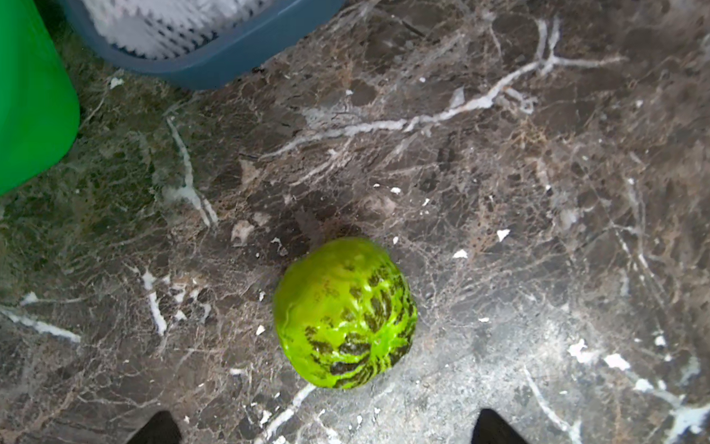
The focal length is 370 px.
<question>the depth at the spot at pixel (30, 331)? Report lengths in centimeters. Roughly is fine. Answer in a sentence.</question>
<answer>In this image, the depth of the spot at pixel (30, 331) is roughly 22 cm.</answer>
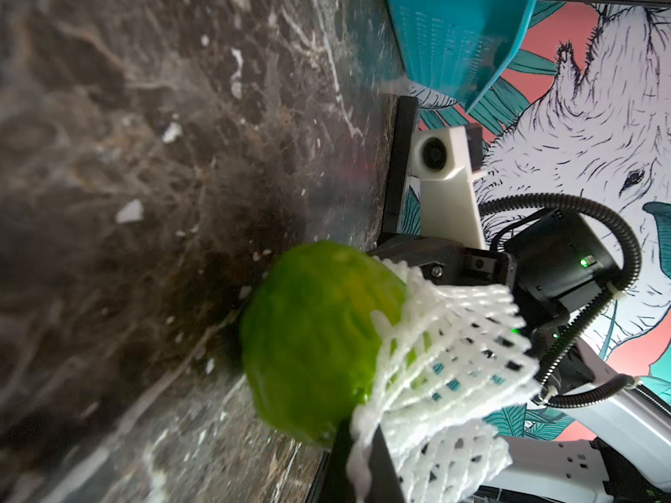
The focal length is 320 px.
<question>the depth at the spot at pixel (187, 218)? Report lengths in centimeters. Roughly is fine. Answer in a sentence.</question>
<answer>In this image, the depth of the spot at pixel (187, 218) is roughly 9 cm.</answer>
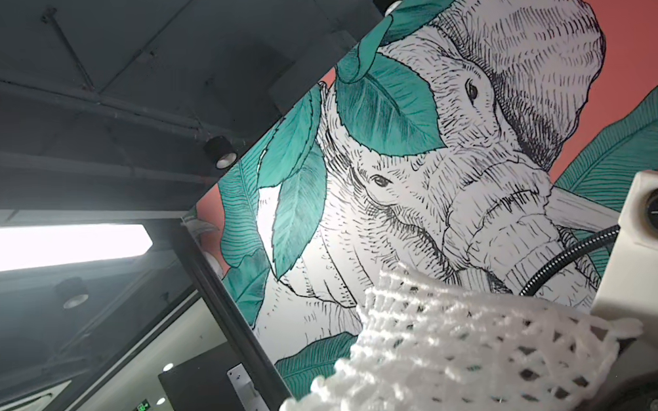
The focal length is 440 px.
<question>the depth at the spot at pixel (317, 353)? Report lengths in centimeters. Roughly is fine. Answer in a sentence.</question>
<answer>In this image, the depth of the spot at pixel (317, 353) is roughly 87 cm.</answer>
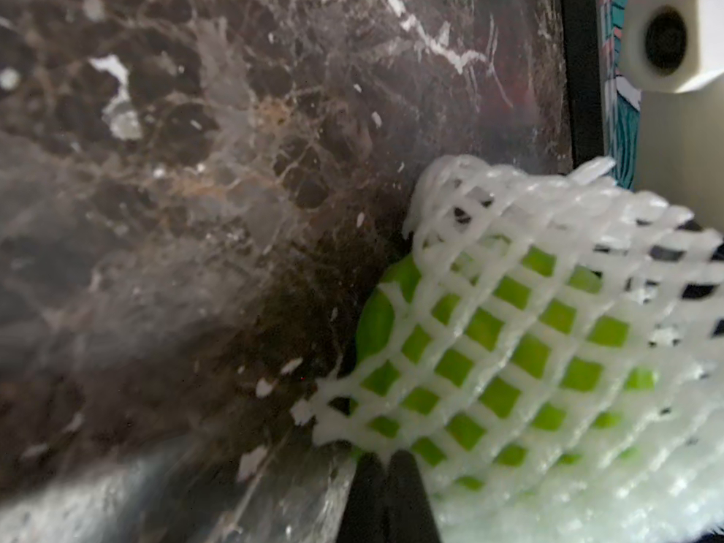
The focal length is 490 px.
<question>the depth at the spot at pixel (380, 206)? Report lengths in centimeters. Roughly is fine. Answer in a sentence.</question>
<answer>In this image, the depth of the spot at pixel (380, 206) is roughly 15 cm.</answer>
